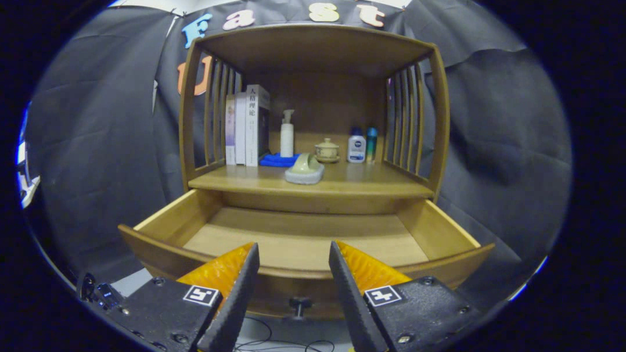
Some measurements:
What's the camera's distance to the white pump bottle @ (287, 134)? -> ~59.0 centimetres.
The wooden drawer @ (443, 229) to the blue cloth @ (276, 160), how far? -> ~45.5 centimetres.
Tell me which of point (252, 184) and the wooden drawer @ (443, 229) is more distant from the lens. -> Point (252, 184).
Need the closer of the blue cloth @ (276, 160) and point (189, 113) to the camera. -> Point (189, 113).
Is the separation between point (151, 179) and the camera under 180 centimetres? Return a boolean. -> True
